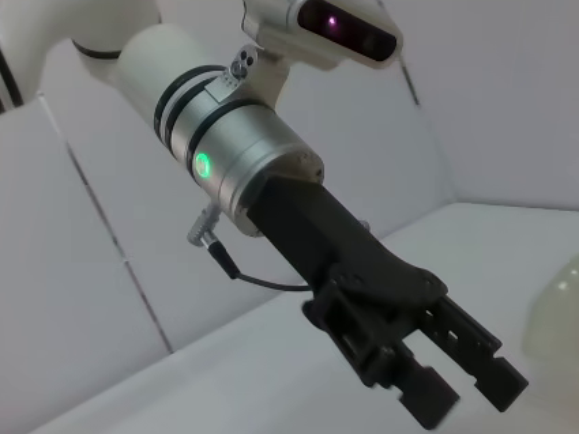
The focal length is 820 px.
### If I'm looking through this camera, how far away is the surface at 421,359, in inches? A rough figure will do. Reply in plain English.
Looking through the camera, the surface at 421,359 is about 26 in away.

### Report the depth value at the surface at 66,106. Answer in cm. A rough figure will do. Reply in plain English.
The range from the camera to the surface at 66,106 is 91 cm.

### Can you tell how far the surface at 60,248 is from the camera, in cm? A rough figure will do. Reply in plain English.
The surface at 60,248 is at a depth of 92 cm.

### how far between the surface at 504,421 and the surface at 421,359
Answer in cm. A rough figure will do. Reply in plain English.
The distance separating the surface at 504,421 and the surface at 421,359 is roughly 14 cm.

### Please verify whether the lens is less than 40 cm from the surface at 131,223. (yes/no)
No

